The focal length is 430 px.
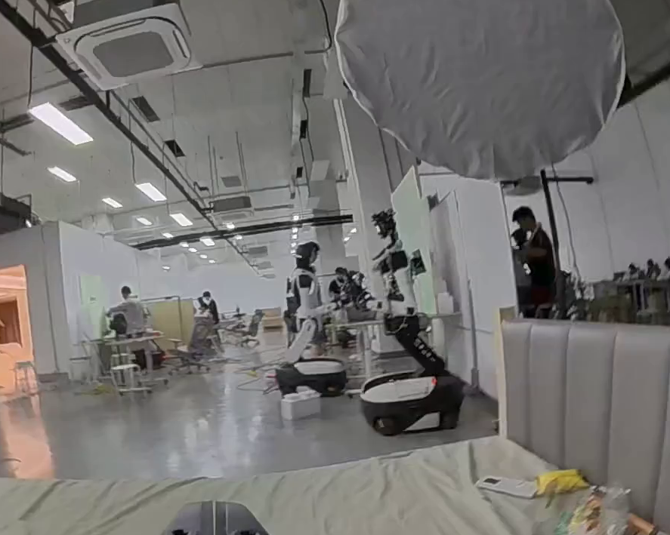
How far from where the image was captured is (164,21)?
113.13 inches

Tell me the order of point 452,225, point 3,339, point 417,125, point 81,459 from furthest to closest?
point 3,339 → point 452,225 → point 81,459 → point 417,125

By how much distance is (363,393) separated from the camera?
295.3cm

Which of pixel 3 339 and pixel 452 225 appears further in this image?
pixel 3 339

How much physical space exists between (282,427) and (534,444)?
2599 millimetres

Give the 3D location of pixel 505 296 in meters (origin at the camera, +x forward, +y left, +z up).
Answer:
(2.876, -1.193, -0.171)

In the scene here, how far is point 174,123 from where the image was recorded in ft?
25.783

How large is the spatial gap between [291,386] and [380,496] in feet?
10.688

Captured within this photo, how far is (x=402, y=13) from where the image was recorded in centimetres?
107.7

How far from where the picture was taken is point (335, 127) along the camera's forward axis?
25.292 feet

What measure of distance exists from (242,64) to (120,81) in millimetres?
3737

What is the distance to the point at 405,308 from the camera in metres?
2.831

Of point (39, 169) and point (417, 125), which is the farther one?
point (39, 169)

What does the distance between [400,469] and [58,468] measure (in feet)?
8.484

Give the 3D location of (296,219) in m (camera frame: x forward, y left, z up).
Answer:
(8.089, 0.704, 0.914)

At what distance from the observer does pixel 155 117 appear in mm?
7602

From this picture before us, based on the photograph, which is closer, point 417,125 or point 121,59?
point 417,125

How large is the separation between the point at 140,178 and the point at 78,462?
6.446 metres

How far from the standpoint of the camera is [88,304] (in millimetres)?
6877

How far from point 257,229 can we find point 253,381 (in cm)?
329.2

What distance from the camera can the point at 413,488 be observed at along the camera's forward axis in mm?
927

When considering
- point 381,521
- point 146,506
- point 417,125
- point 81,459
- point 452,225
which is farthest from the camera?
point 452,225

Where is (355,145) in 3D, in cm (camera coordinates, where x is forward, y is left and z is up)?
(656.5, -37.2, 188.2)
